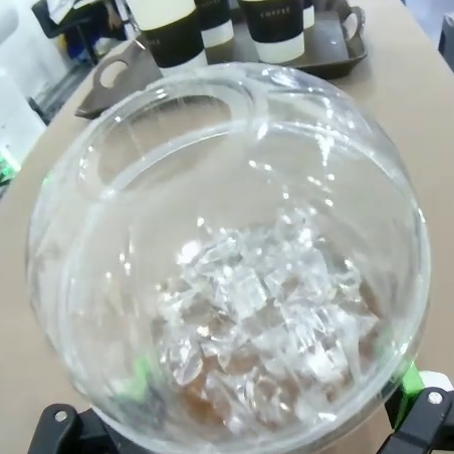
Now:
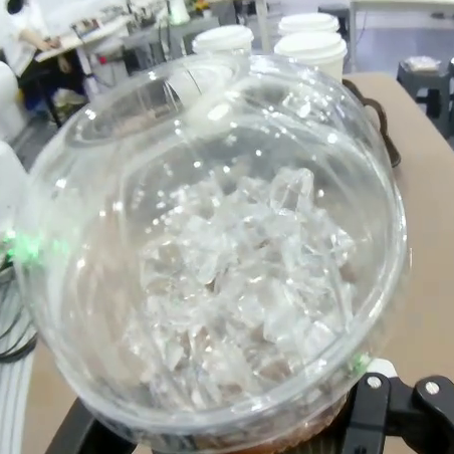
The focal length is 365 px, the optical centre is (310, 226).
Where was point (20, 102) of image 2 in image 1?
[63, 51]
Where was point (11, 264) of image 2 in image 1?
[4, 183]
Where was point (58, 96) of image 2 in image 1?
[100, 45]
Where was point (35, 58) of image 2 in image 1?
[74, 6]
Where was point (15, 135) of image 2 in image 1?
[57, 82]
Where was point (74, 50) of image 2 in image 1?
out of view
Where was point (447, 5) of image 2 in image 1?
out of view
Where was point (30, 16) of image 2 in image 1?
out of view
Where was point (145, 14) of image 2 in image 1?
out of view
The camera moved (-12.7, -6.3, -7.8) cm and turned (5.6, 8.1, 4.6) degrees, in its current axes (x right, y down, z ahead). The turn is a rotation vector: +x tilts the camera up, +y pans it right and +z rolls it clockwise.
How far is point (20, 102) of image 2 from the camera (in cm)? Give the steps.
Same point in image 1: (63, 51)
Lens distortion: too large to triangulate
Depth by eye ≈ 233.2 cm
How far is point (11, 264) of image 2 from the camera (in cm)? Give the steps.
Same point in image 1: (4, 183)
Lens distortion: too large to triangulate
Depth by eye ≈ 56.8 cm
